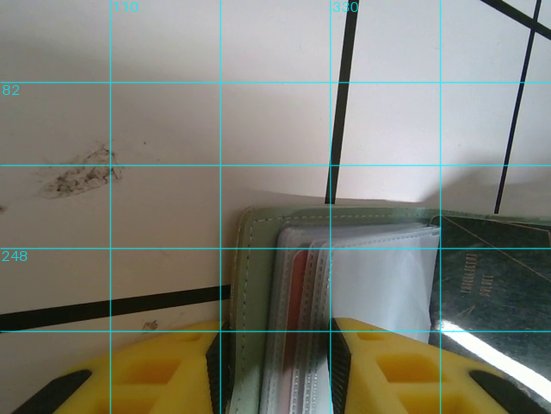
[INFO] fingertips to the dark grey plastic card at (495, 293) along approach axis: 0.02 m.
